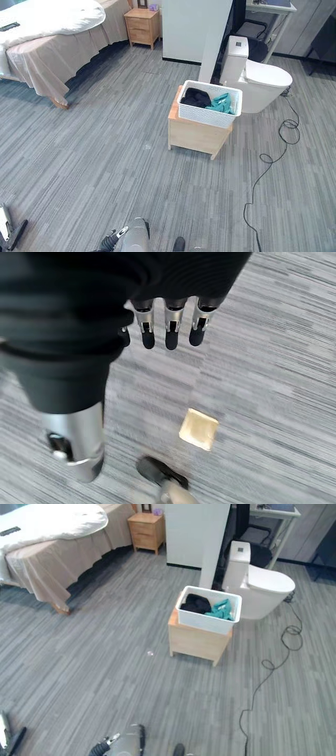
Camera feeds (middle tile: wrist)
distance camera to pixel (x=190, y=382) ... 0.62 meters.
pixel (x=226, y=397) observed depth ... 0.60 meters.
camera range to pixel (x=144, y=321) ... 0.16 meters.
farther target (pixel (x=8, y=470), pixel (x=178, y=296)) ... Pixel (x=8, y=470).
